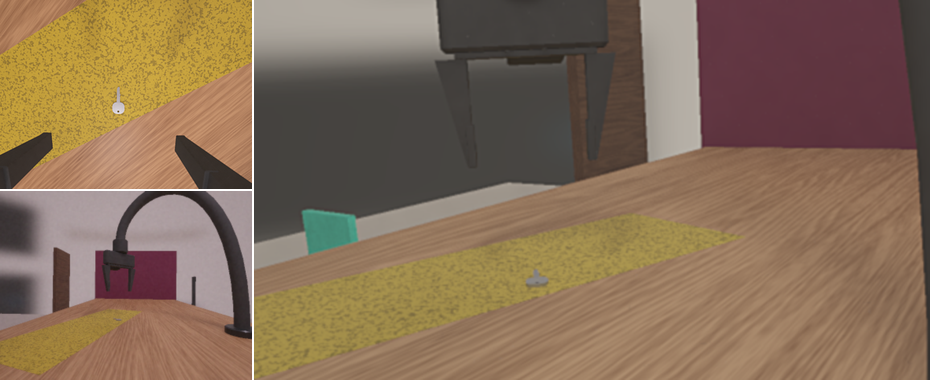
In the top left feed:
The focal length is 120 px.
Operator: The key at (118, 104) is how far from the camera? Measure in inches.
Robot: About 8.5 inches from the camera.
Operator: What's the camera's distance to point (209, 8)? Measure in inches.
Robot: I'd estimate 7.4 inches.
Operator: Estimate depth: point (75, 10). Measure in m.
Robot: Around 0.194 metres.
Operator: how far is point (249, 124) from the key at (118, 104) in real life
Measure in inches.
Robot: Around 9.7 inches.
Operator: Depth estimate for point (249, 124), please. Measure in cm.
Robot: It's about 22.2 centimetres away.
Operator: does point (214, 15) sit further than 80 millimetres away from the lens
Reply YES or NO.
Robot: YES
